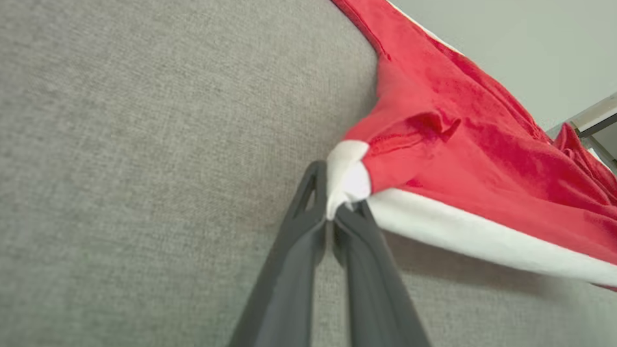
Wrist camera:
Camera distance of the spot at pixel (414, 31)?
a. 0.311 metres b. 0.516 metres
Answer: a
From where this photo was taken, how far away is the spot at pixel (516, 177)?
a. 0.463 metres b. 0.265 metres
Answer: b
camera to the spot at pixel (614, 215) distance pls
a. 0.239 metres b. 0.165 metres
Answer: a
